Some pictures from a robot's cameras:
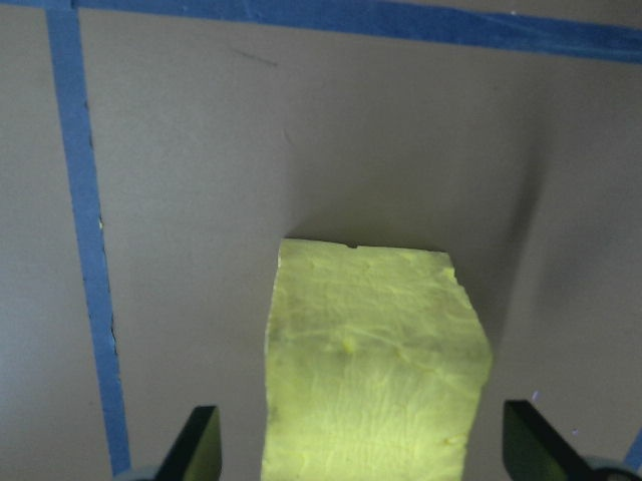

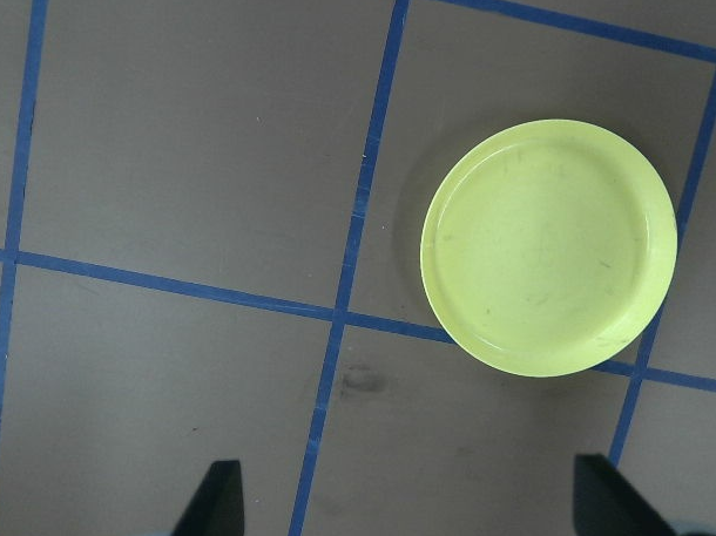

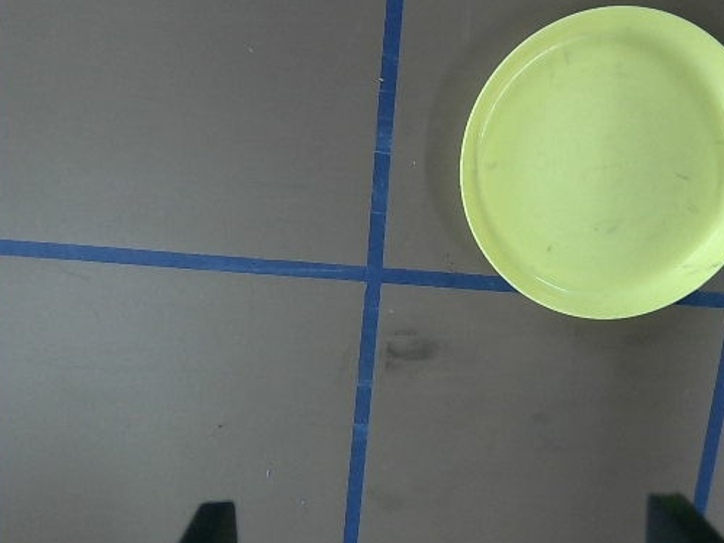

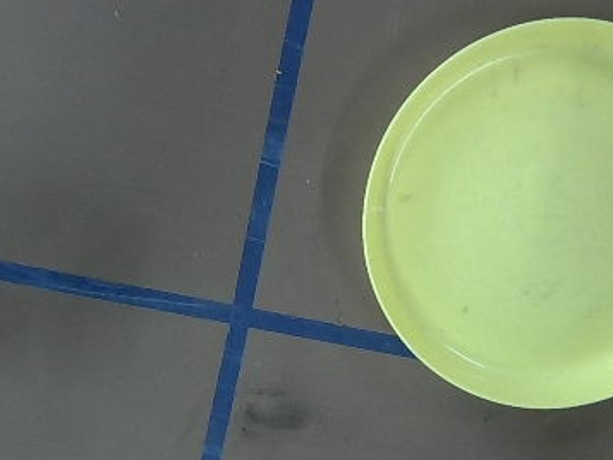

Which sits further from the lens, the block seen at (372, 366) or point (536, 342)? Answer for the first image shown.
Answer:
point (536, 342)
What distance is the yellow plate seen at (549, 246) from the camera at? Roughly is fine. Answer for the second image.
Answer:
0.40 metres
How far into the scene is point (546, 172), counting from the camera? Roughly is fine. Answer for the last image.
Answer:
0.39 metres
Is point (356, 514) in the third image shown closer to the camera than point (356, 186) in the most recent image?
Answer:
no
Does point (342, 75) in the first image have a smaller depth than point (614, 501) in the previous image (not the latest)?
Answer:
yes
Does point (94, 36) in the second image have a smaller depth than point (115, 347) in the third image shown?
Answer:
yes
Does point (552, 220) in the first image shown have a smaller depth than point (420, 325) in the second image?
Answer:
yes
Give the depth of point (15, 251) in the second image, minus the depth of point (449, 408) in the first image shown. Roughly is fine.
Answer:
0.27 metres
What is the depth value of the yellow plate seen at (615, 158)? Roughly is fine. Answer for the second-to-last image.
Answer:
0.41 metres
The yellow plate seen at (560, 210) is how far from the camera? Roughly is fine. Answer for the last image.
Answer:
0.39 metres
